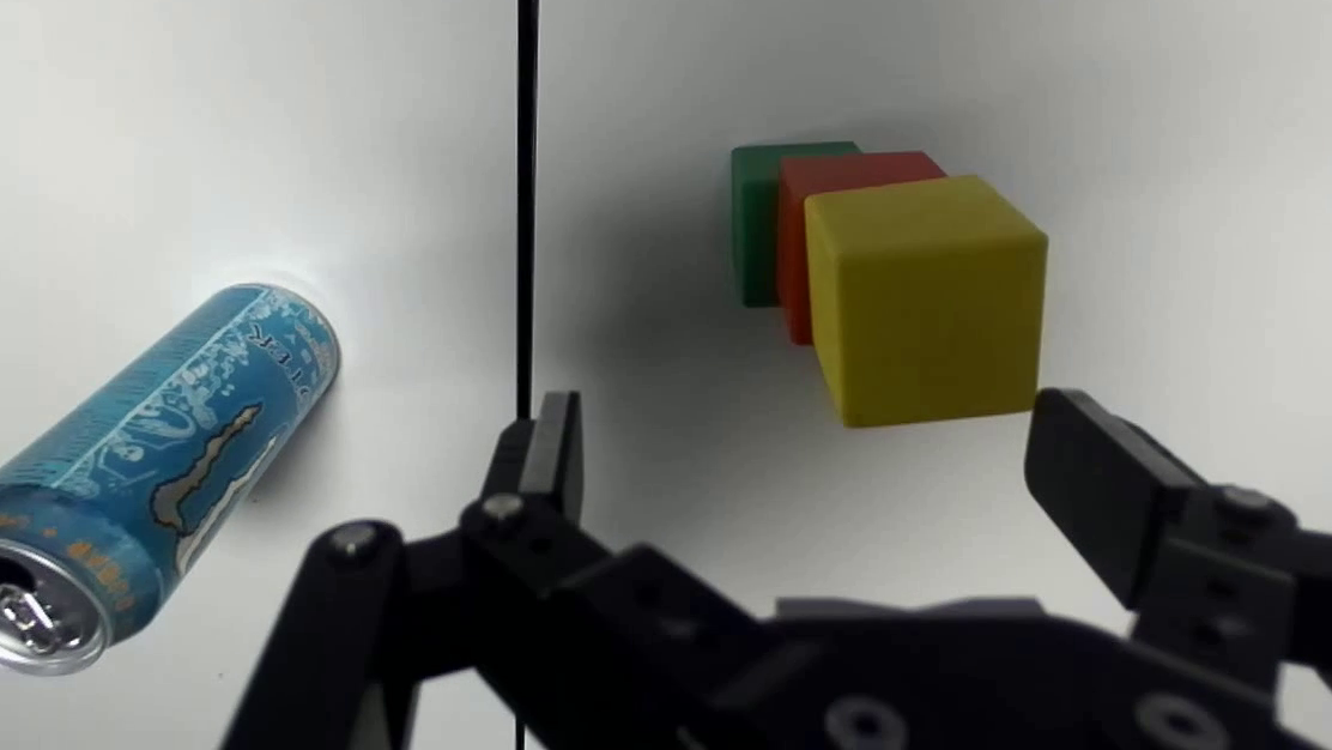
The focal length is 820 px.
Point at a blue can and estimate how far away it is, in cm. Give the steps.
Location: (147, 463)
Edges: (71, 412), (206, 547)
Apparent span = √((206 - 71)² + (547 - 412)²) = 191 px
Physical span ≈ 6.3 cm
Distance = focal length · physical span / apparent span = 820 · 6.3 / 191 = 27.0 cm
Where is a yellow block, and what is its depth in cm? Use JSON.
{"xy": [928, 306], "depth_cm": 19.8}
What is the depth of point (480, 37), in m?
0.32
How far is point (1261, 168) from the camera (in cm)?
32.7
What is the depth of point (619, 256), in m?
0.36
